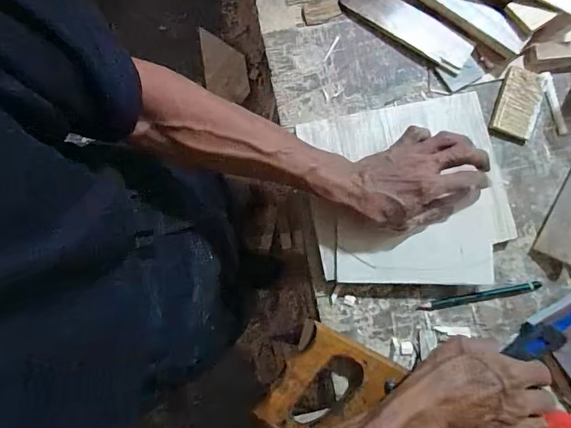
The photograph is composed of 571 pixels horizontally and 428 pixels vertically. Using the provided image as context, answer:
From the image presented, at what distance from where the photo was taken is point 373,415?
0.35 metres

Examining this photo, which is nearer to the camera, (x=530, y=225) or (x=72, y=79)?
(x=72, y=79)

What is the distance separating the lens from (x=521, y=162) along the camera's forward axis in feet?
1.52

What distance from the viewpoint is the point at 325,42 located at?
0.48 m

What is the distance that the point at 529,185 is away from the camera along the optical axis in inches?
18.22

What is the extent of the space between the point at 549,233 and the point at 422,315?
0.17m

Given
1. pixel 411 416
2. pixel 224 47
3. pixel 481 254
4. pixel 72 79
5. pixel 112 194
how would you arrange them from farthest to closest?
pixel 224 47, pixel 481 254, pixel 411 416, pixel 112 194, pixel 72 79

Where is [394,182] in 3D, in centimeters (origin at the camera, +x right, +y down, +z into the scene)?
(10.5, -3.2, 39.1)

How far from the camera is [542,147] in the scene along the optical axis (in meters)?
0.47

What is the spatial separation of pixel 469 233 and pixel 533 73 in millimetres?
211

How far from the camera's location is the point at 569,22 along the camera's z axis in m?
0.45

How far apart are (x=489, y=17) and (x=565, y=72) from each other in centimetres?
12.0

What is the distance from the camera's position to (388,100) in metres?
0.47

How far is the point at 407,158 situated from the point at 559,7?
25.5cm

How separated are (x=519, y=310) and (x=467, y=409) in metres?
0.15

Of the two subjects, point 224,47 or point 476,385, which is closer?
point 476,385

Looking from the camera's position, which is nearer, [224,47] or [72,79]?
[72,79]

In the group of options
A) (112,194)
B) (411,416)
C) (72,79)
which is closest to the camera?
(72,79)

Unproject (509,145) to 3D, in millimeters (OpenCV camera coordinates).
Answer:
(262, -82, 464)

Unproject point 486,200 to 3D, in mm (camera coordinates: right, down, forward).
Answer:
(218, -16, 440)

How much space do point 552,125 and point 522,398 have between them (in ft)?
0.99

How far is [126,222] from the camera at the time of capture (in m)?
0.34

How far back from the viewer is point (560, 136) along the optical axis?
1.526 feet
